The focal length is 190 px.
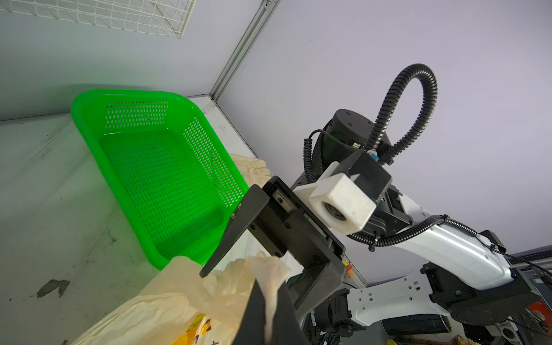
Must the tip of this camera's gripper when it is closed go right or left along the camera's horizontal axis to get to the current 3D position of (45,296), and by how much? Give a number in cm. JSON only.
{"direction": "left", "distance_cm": 32.6}

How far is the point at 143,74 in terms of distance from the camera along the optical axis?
0.494m

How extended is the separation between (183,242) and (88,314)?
172mm

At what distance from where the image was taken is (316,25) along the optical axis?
1.887 feet

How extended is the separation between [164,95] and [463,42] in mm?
732

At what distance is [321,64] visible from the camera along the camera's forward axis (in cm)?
60.7

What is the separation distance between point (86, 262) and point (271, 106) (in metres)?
0.624

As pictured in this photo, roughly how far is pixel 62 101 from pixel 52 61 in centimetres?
9.2

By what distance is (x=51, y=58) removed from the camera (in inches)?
13.04

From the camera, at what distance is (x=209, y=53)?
1.985 feet

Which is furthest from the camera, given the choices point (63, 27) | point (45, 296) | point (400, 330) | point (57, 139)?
point (400, 330)

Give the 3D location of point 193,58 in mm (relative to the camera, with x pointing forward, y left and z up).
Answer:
(575, 230, 310)

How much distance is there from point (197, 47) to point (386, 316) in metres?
0.781

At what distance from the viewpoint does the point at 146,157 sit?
473 mm

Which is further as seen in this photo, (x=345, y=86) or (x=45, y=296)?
(x=345, y=86)

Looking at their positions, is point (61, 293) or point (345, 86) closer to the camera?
point (61, 293)

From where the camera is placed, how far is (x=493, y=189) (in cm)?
53.6

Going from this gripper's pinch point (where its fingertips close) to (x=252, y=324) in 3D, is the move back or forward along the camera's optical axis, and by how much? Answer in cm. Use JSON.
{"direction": "back", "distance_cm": 3.1}

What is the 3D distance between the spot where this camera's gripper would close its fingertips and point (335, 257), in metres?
0.110

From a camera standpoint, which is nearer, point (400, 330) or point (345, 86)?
point (345, 86)

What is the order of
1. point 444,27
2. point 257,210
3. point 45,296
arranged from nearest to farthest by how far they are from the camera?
point 257,210 < point 45,296 < point 444,27

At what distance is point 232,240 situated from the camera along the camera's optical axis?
0.160m

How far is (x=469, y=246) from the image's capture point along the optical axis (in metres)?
0.260

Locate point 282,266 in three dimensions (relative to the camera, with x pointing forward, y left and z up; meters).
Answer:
(0.093, -0.005, -0.043)

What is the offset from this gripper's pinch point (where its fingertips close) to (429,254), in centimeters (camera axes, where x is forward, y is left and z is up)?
(17.7, -22.3, -5.9)

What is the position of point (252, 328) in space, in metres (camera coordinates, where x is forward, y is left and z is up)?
(0.061, 0.006, -0.047)

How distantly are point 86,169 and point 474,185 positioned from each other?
3.152 feet
